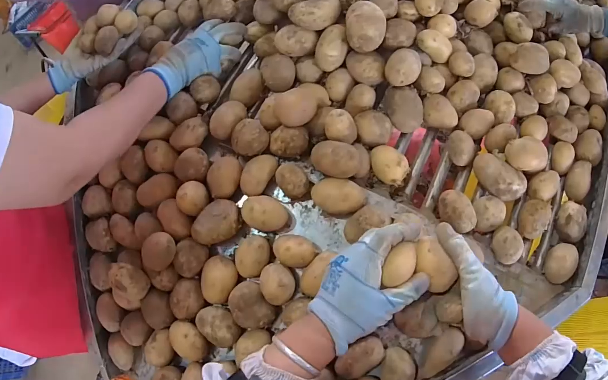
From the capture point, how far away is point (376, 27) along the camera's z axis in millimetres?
444

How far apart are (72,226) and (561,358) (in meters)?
0.659

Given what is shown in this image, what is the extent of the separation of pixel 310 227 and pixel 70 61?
0.495 metres

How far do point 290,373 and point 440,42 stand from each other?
48.4 centimetres

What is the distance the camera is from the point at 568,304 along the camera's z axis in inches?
14.56

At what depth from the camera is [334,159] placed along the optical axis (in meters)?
0.442

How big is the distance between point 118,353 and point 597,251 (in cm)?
75.1

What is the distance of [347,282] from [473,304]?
0.408 feet

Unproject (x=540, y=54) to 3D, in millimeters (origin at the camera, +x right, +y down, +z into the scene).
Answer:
(359, -232, 429)

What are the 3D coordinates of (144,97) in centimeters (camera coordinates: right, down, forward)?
(-20.8, -12.5, 41.0)

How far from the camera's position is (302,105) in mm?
460

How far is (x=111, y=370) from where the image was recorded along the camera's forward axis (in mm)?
426

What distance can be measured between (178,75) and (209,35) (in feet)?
0.277

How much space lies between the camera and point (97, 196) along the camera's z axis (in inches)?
19.53

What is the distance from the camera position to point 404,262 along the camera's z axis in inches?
12.42

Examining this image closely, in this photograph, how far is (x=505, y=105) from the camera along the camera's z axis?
0.462 meters

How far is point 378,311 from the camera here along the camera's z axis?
30.3cm

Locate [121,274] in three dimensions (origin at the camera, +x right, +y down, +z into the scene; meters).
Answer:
(-0.254, 0.104, 0.421)
